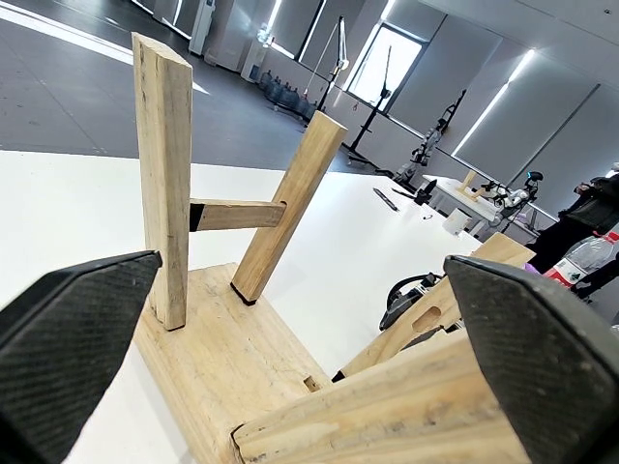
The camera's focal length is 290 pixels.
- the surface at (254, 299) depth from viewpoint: 320 mm
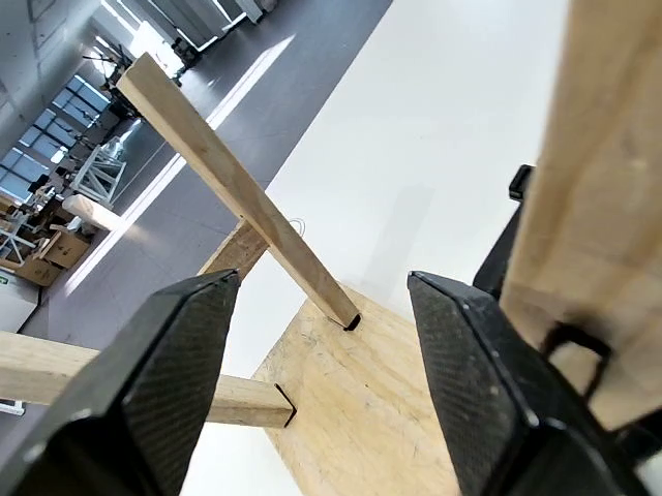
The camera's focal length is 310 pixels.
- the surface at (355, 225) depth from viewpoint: 351 mm
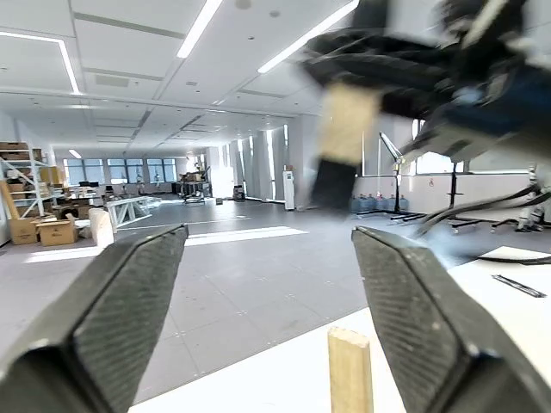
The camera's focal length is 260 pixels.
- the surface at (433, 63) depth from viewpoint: 140 mm
